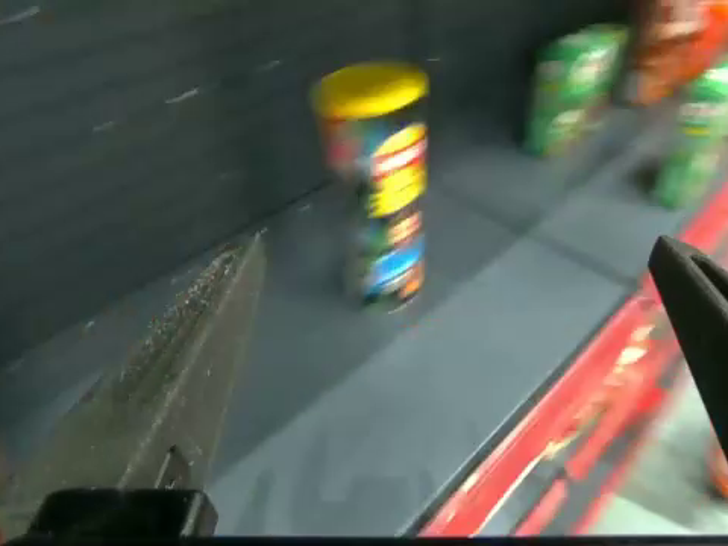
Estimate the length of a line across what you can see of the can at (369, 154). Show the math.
Actual span: about 19.7 cm
Edges: (369, 62), (369, 304)
Span in pixels = 304 - 62 = 242 px
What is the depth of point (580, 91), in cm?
60.4
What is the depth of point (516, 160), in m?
0.638
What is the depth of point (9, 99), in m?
0.301
